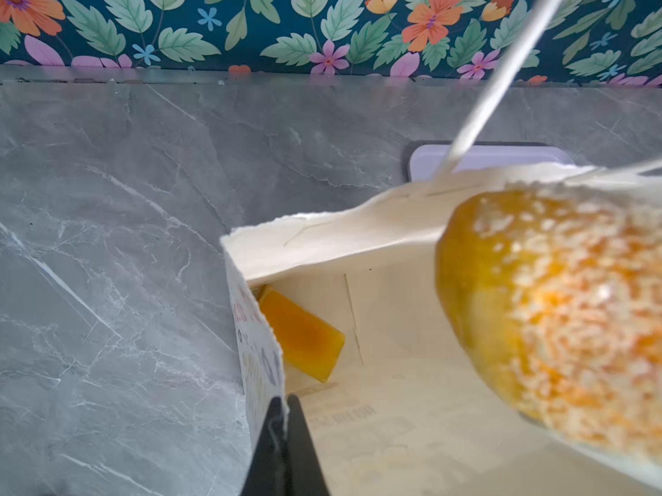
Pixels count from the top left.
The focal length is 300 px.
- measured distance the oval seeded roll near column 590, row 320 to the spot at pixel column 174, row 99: 44 centimetres.
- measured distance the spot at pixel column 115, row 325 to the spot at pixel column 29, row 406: 11 centimetres.
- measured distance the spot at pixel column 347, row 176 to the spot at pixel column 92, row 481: 43 centimetres.
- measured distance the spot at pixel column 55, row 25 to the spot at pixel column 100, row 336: 35 centimetres.
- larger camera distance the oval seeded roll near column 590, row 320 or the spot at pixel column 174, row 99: The spot at pixel column 174, row 99.
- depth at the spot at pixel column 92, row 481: 26 centimetres.
